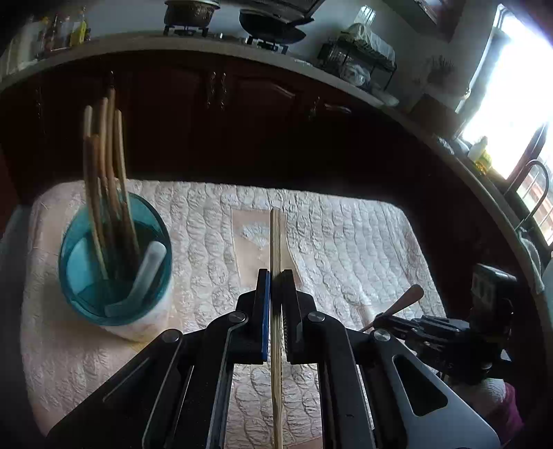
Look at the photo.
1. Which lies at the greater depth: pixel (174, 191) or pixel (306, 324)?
pixel (174, 191)
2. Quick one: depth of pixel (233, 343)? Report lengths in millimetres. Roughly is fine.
69
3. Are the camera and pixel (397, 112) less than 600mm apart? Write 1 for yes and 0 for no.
0
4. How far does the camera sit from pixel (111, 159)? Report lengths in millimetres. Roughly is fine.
142
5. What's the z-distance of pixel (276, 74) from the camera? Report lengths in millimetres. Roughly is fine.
664
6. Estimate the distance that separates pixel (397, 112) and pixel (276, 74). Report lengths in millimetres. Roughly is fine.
597
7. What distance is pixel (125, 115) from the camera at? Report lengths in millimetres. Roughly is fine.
589
